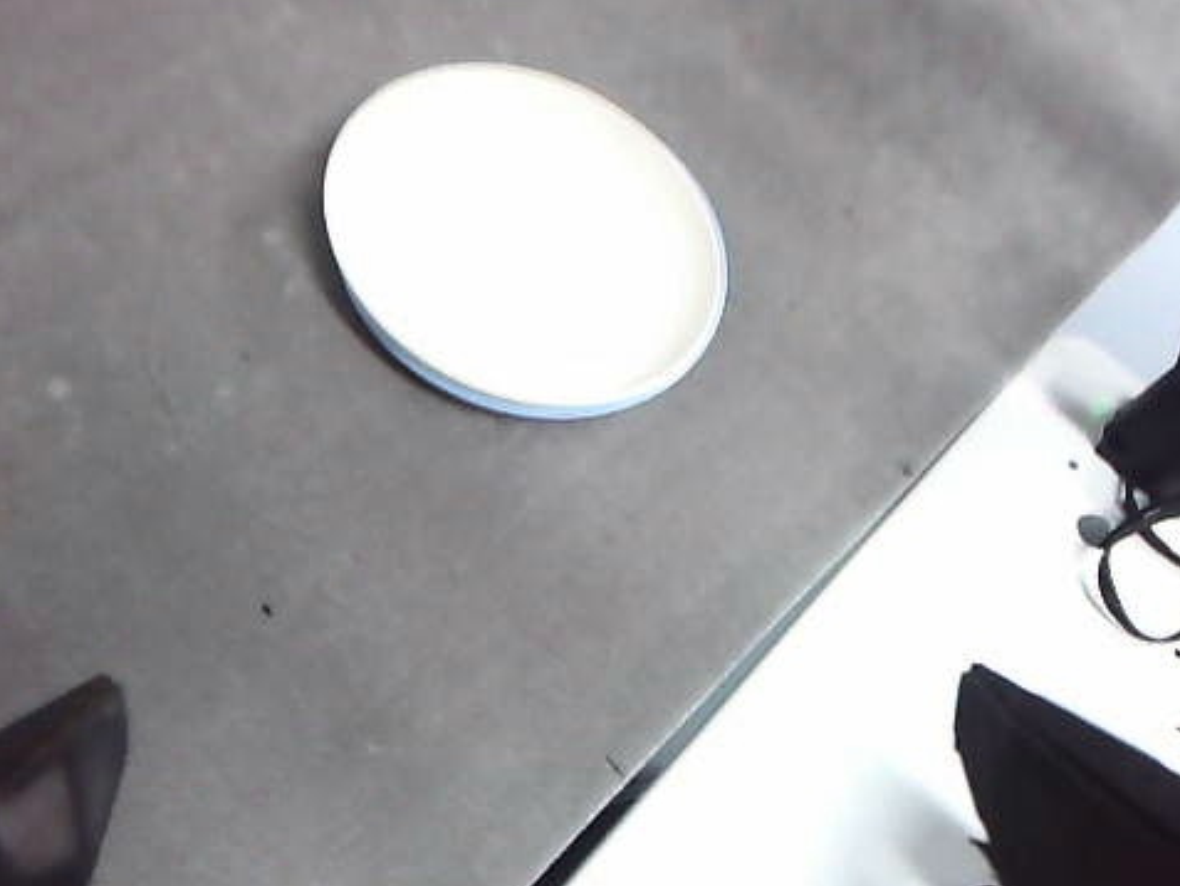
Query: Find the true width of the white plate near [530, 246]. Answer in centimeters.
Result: 19.9 centimetres.
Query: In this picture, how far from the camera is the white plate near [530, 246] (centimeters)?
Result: 56.9 centimetres.
